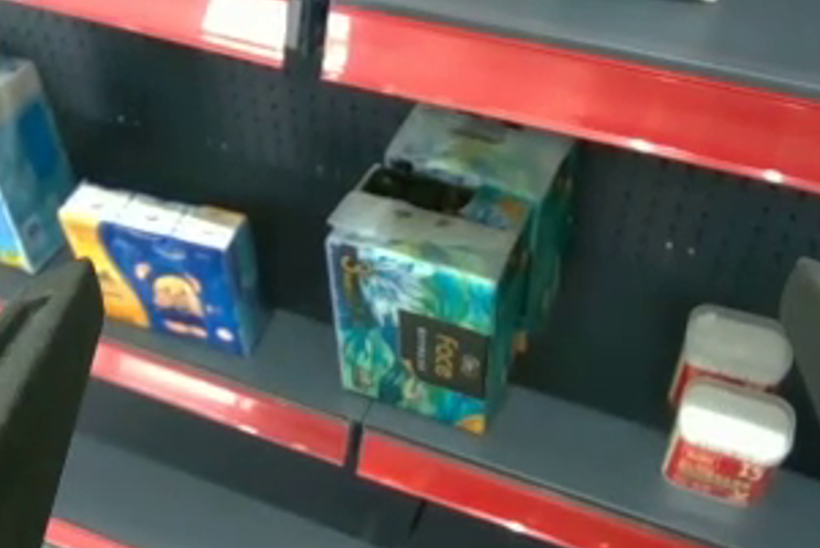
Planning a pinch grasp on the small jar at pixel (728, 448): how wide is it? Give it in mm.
~78 mm.

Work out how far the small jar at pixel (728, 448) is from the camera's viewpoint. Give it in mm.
~658 mm.

